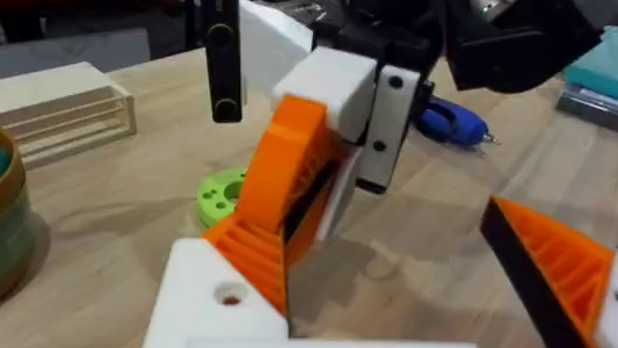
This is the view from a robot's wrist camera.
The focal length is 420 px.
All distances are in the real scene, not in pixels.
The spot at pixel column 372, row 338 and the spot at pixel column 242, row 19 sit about 255 mm from each other.
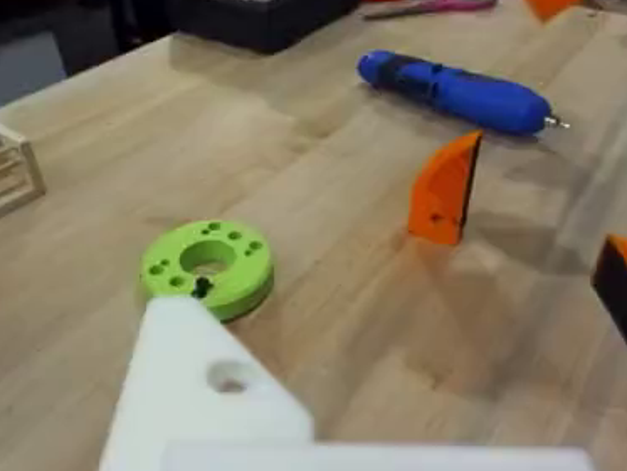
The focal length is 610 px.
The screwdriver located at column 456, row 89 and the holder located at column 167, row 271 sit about 338 mm from each other.
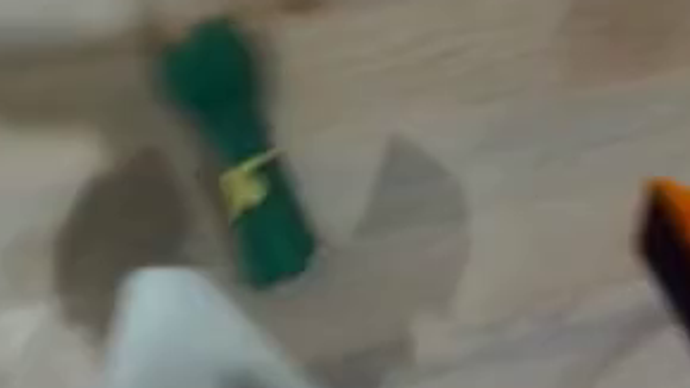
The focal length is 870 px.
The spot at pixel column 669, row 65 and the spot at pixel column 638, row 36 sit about 21 mm from each other.
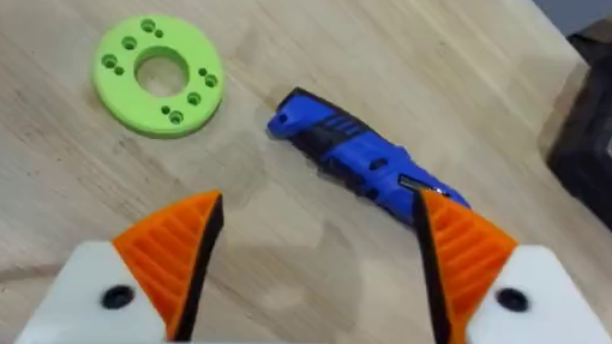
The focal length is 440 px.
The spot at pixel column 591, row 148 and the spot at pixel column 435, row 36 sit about 184 mm from each other.
